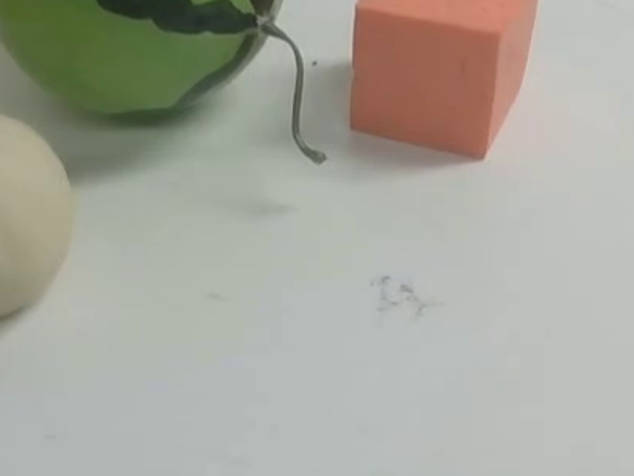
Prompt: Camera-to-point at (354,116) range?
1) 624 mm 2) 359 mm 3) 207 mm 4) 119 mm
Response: 2)

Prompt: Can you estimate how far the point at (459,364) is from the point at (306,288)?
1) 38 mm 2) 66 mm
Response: 1)

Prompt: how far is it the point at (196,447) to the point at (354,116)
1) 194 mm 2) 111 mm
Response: 2)

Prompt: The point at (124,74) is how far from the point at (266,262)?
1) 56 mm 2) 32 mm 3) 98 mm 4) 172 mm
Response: 1)

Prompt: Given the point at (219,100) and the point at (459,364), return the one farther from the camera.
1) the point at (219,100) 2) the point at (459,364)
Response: 1)

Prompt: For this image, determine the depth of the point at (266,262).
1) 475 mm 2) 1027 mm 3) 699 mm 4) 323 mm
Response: 4)

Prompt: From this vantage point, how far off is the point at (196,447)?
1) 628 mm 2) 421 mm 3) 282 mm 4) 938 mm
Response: 3)

